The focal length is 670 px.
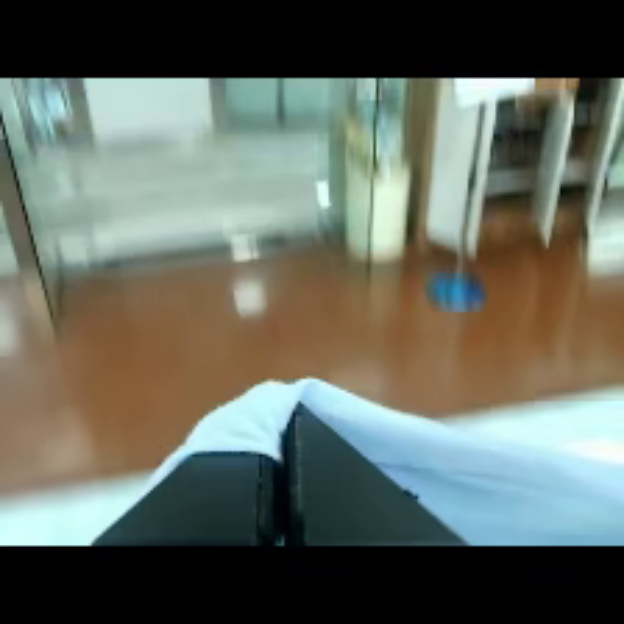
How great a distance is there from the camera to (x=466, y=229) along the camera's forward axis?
2030 millimetres

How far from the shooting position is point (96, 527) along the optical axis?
2.885ft

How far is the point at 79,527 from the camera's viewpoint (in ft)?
2.890
